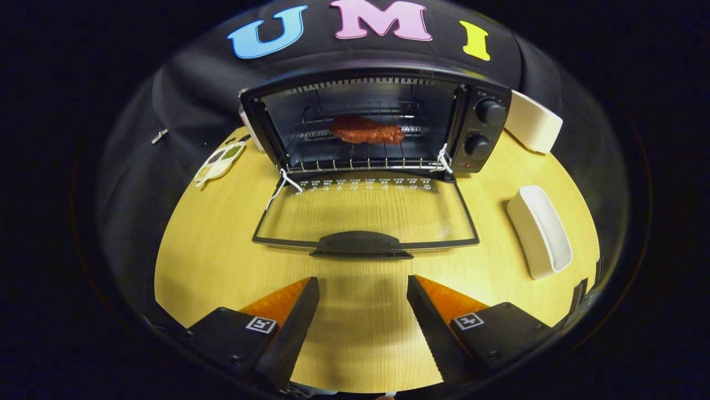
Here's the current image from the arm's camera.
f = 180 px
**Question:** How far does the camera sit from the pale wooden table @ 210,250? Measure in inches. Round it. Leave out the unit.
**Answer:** 9

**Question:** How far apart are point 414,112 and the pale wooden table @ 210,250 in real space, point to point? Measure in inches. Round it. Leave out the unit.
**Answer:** 19

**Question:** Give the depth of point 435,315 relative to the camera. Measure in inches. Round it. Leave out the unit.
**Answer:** 3

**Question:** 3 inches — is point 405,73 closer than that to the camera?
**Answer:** nope

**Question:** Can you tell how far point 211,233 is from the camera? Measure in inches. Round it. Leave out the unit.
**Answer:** 10

